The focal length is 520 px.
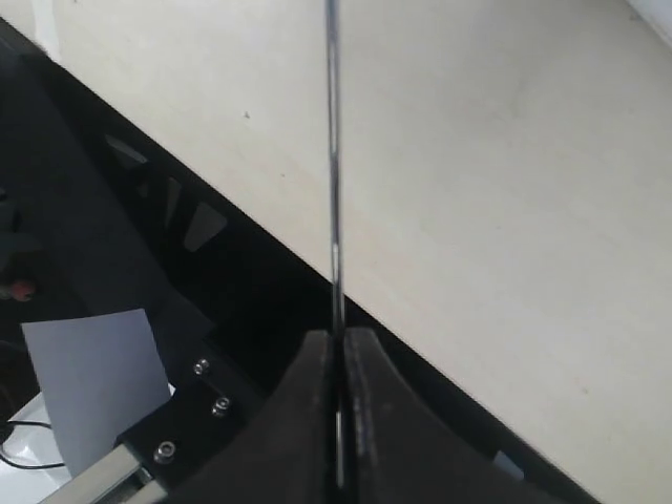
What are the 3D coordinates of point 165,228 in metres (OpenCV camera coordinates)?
(-0.142, -0.002, 0.438)

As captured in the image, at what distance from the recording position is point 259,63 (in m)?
0.261

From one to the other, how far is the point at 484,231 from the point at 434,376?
0.078 meters

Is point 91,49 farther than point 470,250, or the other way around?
point 91,49

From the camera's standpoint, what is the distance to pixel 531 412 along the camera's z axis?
23.0 centimetres

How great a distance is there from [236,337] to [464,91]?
19.5 centimetres

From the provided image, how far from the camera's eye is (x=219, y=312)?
437 mm

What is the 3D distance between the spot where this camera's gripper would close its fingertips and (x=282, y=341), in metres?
0.215

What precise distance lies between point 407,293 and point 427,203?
0.149 feet

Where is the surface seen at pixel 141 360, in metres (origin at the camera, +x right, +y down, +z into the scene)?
(-0.122, 0.082, 0.328)

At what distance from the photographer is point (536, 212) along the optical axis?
0.211 meters

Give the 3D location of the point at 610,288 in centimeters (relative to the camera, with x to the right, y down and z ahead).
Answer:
(10.8, 2.2, 20.4)

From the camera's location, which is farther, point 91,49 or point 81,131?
point 81,131

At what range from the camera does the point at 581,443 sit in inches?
8.73

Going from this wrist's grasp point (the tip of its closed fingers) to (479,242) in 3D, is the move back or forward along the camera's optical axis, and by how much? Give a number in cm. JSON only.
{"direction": "forward", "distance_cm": 10.5}

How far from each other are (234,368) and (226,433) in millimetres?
34

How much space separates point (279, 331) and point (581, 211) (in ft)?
0.667

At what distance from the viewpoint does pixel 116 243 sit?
41.0 centimetres

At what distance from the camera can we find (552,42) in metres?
0.196

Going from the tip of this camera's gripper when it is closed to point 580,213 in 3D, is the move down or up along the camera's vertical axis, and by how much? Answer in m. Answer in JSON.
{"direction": "up", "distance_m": 0.040}

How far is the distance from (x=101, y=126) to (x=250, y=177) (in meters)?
0.151

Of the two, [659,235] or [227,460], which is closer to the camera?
[227,460]

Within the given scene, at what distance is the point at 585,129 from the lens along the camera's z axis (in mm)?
196

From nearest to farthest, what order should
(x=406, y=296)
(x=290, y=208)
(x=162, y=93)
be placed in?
(x=406, y=296), (x=290, y=208), (x=162, y=93)

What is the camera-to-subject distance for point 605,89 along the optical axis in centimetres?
19.0

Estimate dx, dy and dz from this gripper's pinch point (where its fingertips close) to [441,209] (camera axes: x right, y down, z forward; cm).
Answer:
(4.6, -4.3, 11.0)

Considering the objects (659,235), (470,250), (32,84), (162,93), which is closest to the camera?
(659,235)
